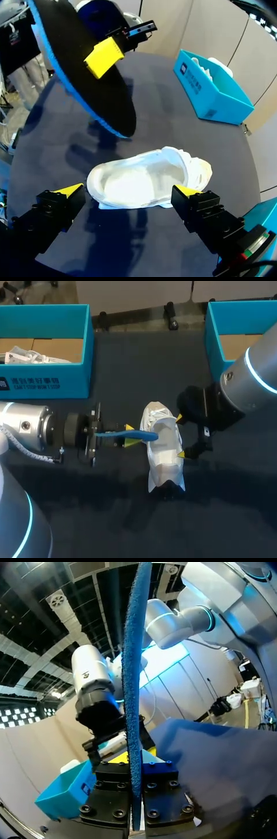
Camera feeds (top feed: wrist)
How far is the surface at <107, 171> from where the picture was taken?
0.185 meters.
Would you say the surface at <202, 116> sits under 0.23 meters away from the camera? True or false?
False.
